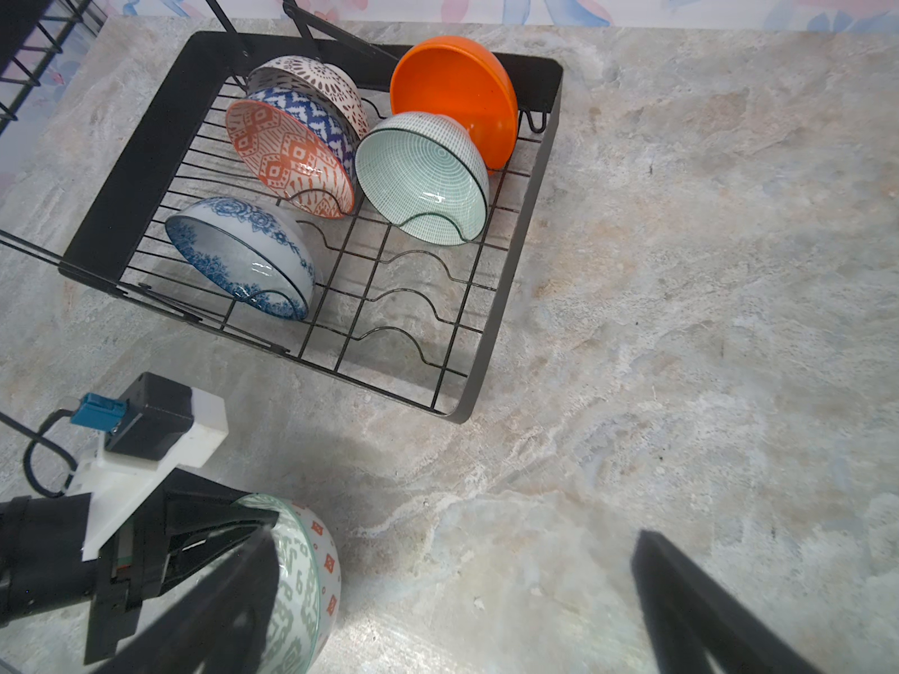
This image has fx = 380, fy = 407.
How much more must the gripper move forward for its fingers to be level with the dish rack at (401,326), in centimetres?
That'd be 25.3 cm.
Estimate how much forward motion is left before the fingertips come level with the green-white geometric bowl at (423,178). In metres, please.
0.287 m more.
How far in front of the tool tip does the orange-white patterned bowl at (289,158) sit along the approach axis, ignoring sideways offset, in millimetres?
About 352 mm.
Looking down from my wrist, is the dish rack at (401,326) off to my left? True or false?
True
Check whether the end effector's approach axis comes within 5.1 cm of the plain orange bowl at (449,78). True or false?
False
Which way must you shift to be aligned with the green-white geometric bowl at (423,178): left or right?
Easy: left.
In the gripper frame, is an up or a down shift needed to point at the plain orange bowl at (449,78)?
In the end effector's frame, the vertical direction toward the plain orange bowl at (449,78) is up.
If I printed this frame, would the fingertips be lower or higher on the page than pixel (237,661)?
The fingertips are higher in the frame.
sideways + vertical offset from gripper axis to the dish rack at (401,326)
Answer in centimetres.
To line the gripper up with the dish rack at (401,326) in its own frame, it should move 4.8 cm to the left and 6.0 cm down.
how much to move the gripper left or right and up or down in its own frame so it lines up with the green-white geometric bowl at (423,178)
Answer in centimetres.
You'd move 2.5 cm to the left and 5.5 cm up.
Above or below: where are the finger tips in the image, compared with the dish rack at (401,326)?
The finger tips appear below the dish rack at (401,326) in the image.
